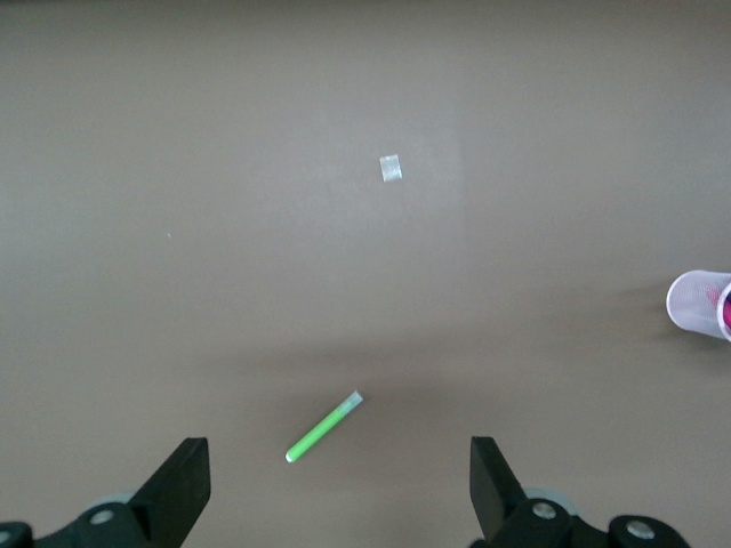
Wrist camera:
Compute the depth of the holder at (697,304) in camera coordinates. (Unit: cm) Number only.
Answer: 54.0
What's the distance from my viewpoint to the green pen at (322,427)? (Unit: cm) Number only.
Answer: 59.3
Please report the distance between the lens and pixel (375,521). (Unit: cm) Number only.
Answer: 61.4
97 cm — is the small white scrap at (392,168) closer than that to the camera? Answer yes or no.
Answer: Yes.
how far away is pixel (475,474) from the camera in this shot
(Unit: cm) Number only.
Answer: 14.1
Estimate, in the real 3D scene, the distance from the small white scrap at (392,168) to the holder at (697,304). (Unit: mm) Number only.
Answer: 414
